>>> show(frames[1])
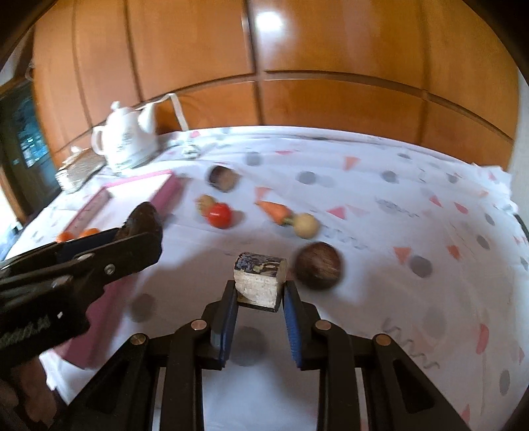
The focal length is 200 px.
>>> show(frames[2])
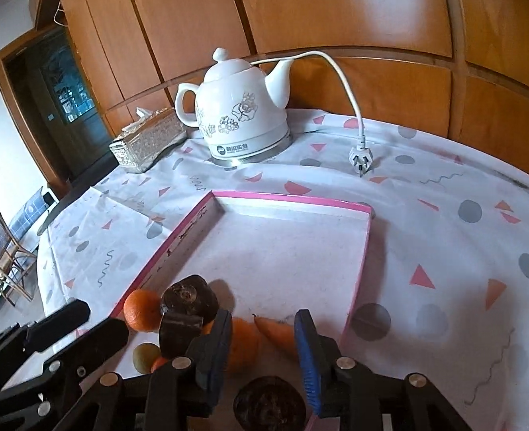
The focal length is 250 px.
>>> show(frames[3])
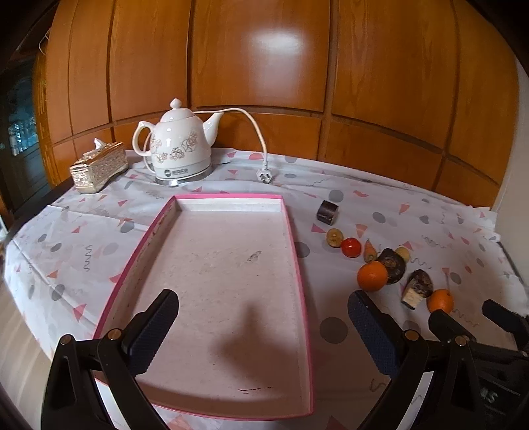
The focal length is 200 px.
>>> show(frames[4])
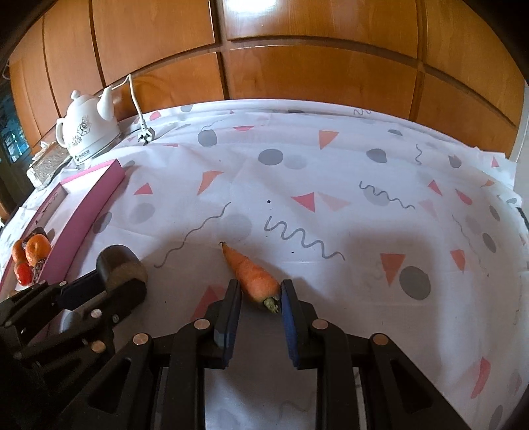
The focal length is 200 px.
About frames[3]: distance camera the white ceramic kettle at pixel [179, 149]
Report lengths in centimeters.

38.0 cm

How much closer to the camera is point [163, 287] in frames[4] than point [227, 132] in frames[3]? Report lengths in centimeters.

37.9 cm

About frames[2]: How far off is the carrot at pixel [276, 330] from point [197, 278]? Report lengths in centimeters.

8.5 cm

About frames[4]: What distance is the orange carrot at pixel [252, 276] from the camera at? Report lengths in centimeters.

11.6 cm

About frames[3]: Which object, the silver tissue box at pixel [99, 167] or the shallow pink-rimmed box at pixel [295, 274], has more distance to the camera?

The silver tissue box

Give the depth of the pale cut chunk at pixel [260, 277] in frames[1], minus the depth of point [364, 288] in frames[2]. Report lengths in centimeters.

-7.4 cm

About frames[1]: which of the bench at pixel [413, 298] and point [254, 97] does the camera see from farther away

Point [254, 97]

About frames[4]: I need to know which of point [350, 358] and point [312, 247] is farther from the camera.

Point [312, 247]

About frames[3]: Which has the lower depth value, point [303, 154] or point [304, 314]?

Point [304, 314]

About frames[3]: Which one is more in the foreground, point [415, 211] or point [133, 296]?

Point [133, 296]

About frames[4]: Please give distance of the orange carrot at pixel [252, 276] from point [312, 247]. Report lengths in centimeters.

5.4 cm

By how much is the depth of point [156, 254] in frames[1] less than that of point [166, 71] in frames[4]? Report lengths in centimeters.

20.9 cm

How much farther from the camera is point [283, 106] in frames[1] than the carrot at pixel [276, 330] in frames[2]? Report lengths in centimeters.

24.8 cm

